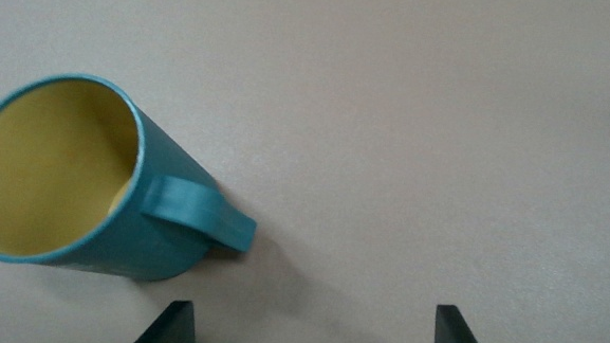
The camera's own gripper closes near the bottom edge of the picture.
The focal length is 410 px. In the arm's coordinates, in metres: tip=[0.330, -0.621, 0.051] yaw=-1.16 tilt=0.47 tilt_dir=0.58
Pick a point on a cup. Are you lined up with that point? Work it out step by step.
Cup: at (96, 183)
Spot straight below the gripper: (333, 328)
Error right in the picture ≈ -0.129 m
Error up in the picture ≈ 0.078 m
Picture right, in the arm's axes = (cos(yaw), sin(yaw)) = (cos(-1.16), sin(-1.16)) = (0.399, -0.917)
Picture up, in the arm's axes = (-sin(yaw), cos(yaw)) = (0.917, 0.399)
Move = error right * picture right + error up * picture up = -0.129 * (0.399, -0.917) + 0.078 * (0.917, 0.399) = (0.020, 0.149) m
Goal = tip + move = (0.330, -0.621) + (0.020, 0.149) = (0.350, -0.472) m
Distance to move = sqrt(0.020^2 + 0.149^2) = 0.150 m
Lined up (within 0.02 m)? 0.150 >= 0.02, so no
